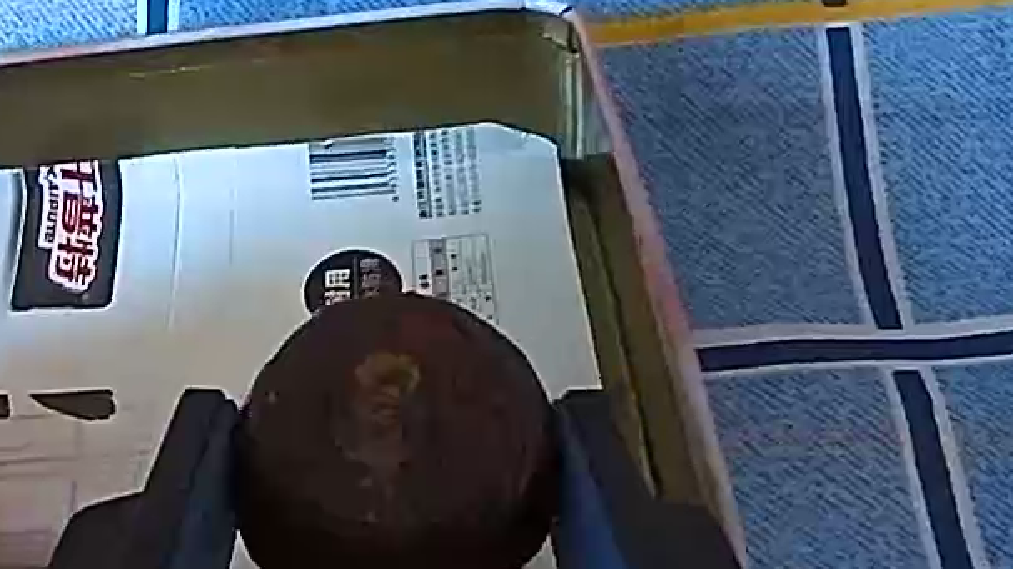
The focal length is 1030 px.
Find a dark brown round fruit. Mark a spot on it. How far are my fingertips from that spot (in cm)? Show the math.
Where the fingertips would meet: at (391, 435), depth ≈ 12.9 cm
Dark brown round fruit: at (398, 454), depth ≈ 10.4 cm
Ahead = object depth - fingertip depth = 10.4 - 12.9 = -2.5 cm
Right of the fingertips ≈ 0.0 cm
Down from the fingertips ≈ -0.5 cm
Distance = sqrt(ahead^2 + right^2 + down^2) = sqrt((-2.5)^2 + 0.0^2 + (-0.5)^2) = 2.5 cm
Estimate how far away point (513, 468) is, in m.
0.10
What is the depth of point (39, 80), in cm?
20.3
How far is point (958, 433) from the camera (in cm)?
15.8
